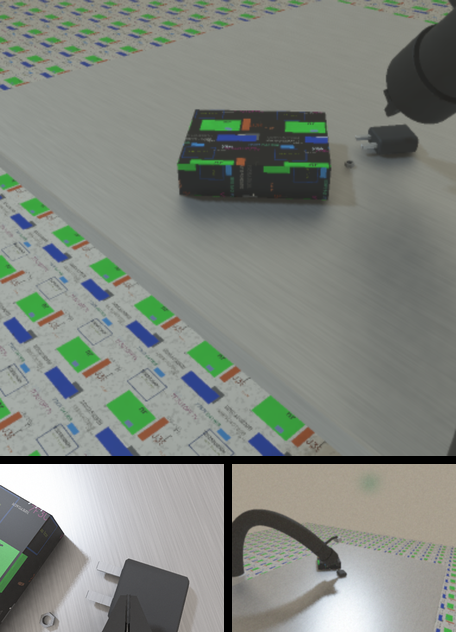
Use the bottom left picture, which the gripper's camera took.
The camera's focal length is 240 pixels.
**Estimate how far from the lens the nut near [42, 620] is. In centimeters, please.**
~17.7 cm

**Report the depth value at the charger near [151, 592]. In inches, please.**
~6.4 in

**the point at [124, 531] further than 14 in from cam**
Nope

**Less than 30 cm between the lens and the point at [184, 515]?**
Yep

